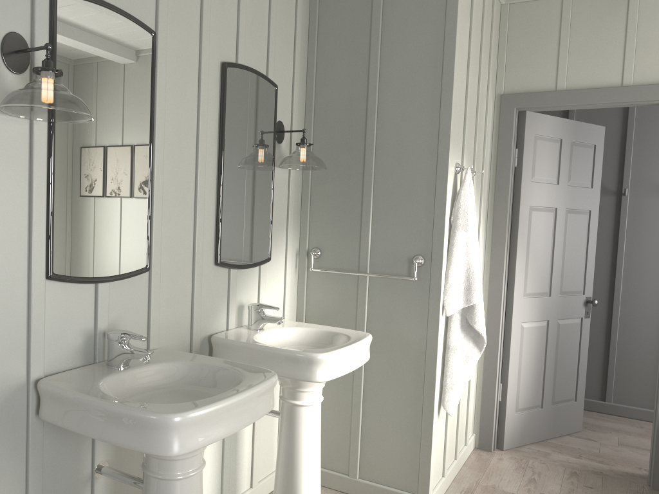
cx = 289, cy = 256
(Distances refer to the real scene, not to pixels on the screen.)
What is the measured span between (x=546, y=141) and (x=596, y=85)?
434 millimetres

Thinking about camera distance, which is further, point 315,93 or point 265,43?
point 315,93

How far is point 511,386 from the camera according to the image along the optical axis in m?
3.55

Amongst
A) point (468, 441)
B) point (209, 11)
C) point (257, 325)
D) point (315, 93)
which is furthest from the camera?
point (468, 441)

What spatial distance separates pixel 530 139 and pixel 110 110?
263cm

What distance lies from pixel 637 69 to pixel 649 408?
2.57m

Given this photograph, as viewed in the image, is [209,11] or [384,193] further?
[384,193]

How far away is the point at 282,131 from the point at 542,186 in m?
1.81

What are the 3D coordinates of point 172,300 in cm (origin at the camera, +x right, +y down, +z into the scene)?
(-44, 17, 216)

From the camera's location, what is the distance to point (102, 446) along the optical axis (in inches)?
74.3

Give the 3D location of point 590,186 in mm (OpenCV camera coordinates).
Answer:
(2014, -467, 3807)

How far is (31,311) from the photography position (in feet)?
5.32

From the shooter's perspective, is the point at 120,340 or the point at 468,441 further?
the point at 468,441

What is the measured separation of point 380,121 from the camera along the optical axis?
9.08 feet

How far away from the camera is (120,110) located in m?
1.85

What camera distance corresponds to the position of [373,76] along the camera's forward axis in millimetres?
2762

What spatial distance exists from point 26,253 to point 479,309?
2.01 m

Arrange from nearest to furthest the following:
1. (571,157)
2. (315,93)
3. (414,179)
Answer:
(414,179)
(315,93)
(571,157)

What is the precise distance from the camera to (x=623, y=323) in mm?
4306

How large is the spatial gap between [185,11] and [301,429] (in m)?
1.70

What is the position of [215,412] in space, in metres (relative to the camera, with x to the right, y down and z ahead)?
(-0.20, 0.41, 1.50)

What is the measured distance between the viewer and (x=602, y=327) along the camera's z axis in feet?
14.4

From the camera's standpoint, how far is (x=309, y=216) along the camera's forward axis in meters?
2.98
